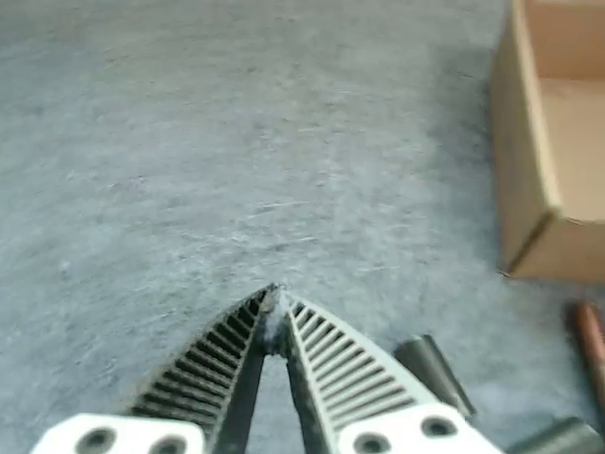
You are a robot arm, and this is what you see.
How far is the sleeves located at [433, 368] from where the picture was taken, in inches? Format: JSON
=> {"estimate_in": 6}
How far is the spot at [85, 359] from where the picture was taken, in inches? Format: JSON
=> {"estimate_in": 8}
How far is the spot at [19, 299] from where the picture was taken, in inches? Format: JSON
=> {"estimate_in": 9}
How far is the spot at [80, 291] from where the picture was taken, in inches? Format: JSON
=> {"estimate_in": 8}
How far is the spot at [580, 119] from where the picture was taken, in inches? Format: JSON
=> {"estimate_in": 9}
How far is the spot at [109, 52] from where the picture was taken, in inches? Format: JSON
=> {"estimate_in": 13}
